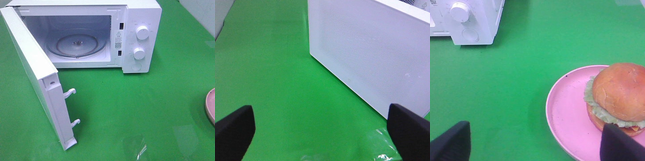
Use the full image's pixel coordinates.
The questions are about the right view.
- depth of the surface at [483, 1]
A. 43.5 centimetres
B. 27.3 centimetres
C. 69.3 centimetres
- A. 43.5 centimetres
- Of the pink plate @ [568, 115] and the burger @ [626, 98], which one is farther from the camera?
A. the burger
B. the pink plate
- B. the pink plate
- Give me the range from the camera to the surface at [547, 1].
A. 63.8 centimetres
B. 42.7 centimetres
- A. 63.8 centimetres
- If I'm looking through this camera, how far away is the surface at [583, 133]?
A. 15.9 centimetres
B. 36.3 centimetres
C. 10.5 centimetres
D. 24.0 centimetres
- B. 36.3 centimetres
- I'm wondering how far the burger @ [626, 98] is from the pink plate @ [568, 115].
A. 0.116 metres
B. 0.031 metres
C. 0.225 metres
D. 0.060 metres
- A. 0.116 metres
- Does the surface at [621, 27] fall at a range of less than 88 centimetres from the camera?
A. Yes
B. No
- A. Yes
